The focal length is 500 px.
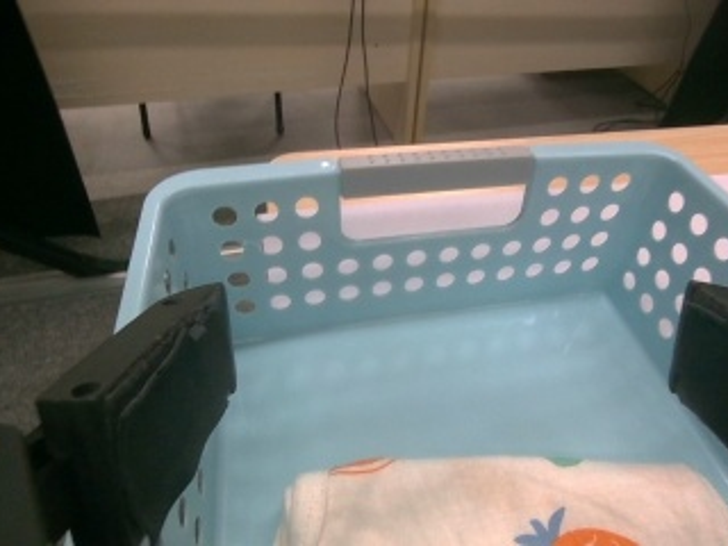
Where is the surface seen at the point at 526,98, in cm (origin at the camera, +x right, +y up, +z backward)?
(62.2, 66.5, -183.9)

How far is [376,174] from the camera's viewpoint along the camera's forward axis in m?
0.191

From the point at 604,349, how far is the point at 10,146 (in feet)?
3.528

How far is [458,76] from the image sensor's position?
143.9cm

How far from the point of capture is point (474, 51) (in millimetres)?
1394

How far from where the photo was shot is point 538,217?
0.214 meters

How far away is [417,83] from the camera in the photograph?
1414 mm

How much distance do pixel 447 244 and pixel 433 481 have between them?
98mm

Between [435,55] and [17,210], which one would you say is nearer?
[17,210]

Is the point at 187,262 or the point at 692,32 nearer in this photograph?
the point at 187,262

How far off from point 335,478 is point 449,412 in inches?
2.45

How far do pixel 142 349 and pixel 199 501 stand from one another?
10.8 centimetres

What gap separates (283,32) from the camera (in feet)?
3.941

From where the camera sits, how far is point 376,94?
167.9cm

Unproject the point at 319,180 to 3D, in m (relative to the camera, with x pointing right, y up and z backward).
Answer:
(-0.016, 0.035, -0.188)

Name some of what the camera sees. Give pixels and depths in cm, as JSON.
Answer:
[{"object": "folded cloth", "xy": [508, 501], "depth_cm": 16.4}, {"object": "blue basket", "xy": [435, 180], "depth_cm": 19.6}]

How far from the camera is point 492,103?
1.800 meters
